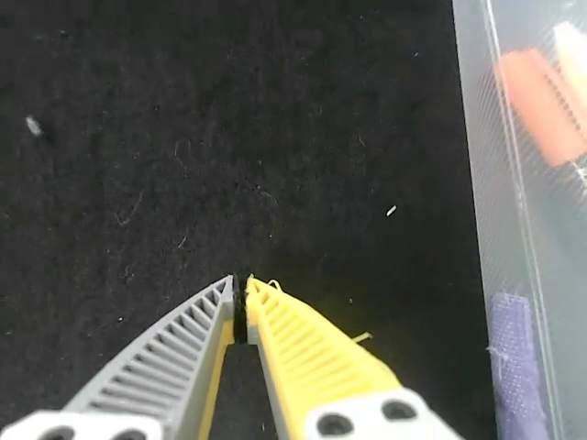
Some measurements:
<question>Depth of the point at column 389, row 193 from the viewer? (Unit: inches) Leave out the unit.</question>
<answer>6</answer>
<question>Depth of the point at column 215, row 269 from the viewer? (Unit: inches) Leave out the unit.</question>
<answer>6</answer>
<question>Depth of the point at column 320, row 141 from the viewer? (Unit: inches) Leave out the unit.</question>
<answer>6</answer>
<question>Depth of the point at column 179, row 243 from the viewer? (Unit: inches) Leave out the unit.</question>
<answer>6</answer>
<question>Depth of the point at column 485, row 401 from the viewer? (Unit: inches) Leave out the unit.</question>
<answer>5</answer>
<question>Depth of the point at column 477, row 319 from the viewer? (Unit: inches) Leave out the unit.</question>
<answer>6</answer>
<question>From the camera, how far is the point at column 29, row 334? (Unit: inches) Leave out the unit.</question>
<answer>6</answer>
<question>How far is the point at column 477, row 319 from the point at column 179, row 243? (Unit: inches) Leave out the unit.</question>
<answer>4</answer>
